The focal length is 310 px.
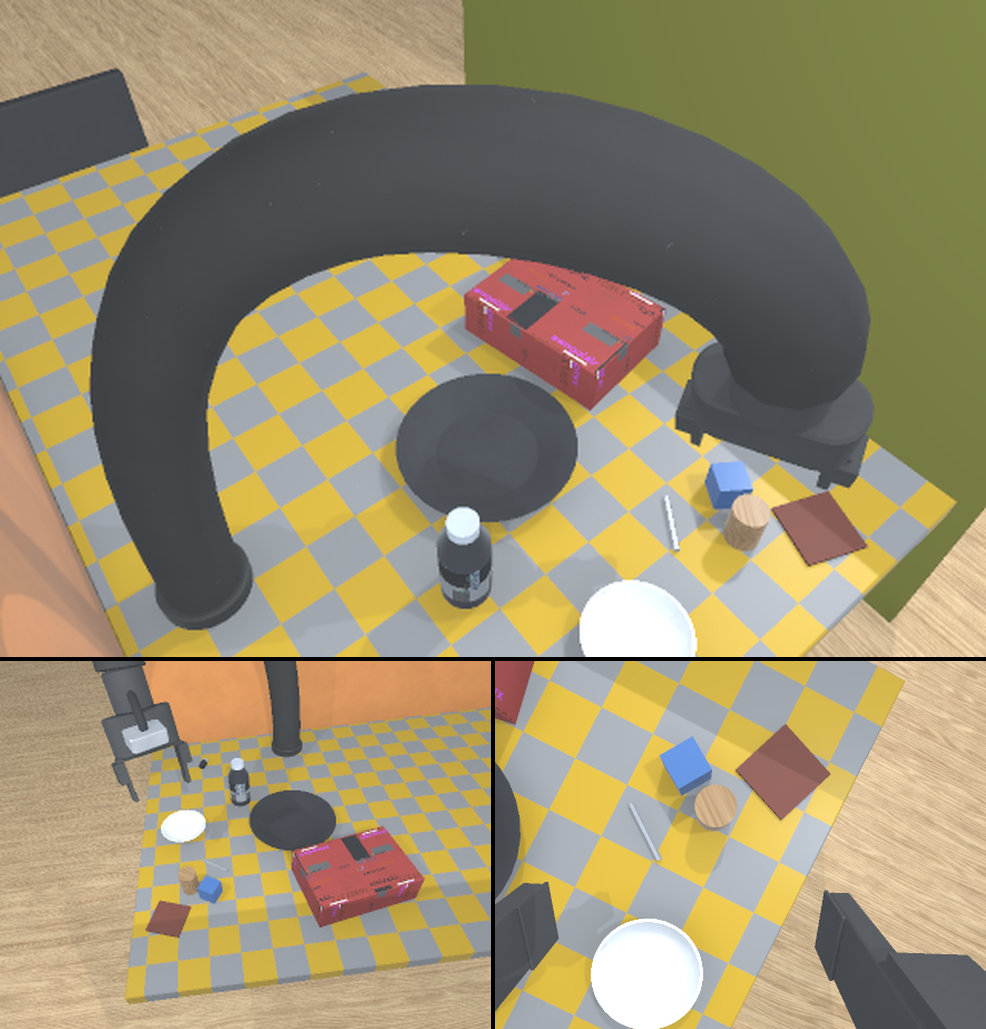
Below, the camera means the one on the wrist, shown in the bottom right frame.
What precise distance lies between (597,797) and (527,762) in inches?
3.06

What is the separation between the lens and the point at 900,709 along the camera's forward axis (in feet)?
3.361

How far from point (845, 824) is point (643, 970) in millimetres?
827

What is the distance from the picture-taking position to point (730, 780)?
0.326 meters

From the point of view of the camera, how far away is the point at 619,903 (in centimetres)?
30.8

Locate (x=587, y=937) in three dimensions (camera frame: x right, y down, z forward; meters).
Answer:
(-0.156, 0.095, 0.303)

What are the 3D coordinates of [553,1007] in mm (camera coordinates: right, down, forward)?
(-190, 164, 297)

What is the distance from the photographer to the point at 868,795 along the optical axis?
3.295 ft

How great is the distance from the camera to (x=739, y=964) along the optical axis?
1.054 ft

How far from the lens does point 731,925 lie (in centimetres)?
32.2

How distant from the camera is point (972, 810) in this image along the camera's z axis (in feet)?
3.424

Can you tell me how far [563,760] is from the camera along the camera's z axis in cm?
30.5

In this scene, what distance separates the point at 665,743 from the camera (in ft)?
1.045

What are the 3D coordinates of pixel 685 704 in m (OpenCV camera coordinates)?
(-0.057, -0.143, 0.322)

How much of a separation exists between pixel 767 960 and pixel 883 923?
37.4cm
